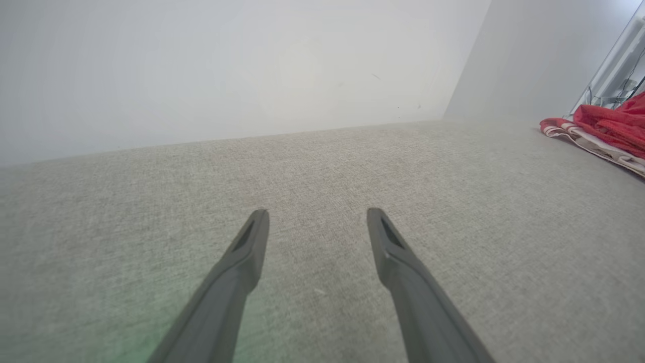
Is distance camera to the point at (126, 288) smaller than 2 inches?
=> no
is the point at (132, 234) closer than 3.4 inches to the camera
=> no
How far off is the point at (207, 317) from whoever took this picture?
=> From where the picture was taken, the point at (207, 317) is about 2.4 inches away.
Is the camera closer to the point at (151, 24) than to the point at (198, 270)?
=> no
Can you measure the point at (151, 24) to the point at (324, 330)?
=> Going straight from the point at (151, 24) to the point at (324, 330) covers 14.2 inches.
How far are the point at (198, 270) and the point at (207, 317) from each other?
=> Going straight from the point at (198, 270) to the point at (207, 317) covers 1.8 inches.
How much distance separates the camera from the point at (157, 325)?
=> The image puts the point at (157, 325) at a depth of 3.3 inches.
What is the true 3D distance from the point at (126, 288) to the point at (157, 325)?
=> The point at (126, 288) and the point at (157, 325) sit about 0.9 inches from each other.
